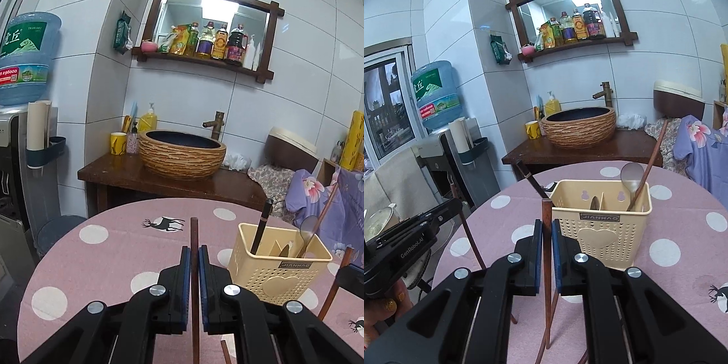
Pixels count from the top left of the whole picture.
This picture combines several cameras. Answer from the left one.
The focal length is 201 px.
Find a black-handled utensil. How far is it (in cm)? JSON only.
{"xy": [263, 226], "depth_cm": 19.0}
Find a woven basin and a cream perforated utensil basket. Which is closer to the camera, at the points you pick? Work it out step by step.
Woven basin: at (182, 159), depth ~ 70.4 cm
Cream perforated utensil basket: at (278, 271), depth ~ 23.2 cm
Comparison: 23.2 < 70.4
Closer to the camera: cream perforated utensil basket
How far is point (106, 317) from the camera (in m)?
0.06
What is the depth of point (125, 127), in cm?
99.5
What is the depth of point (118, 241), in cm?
41.4
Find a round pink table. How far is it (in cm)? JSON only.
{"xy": [103, 275], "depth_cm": 32.2}
